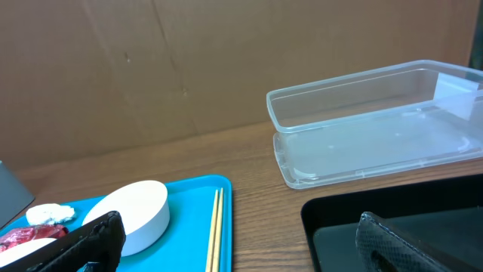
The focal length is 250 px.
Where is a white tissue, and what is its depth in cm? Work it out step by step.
Position in the image: (53, 214)
Opposite edges: (25, 214), (74, 212)
Span in pixels = sqrt((74 - 25)^2 + (214 - 212)^2) = 49 px
Real span ≈ 8.5 cm
Distance = focal length * real span / span in pixels = 250 * 8.5 / 49 = 43.4 cm
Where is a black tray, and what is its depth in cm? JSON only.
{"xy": [436, 204], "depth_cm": 28.5}
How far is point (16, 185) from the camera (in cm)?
53.0
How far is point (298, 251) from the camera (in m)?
0.285
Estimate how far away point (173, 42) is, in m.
0.550
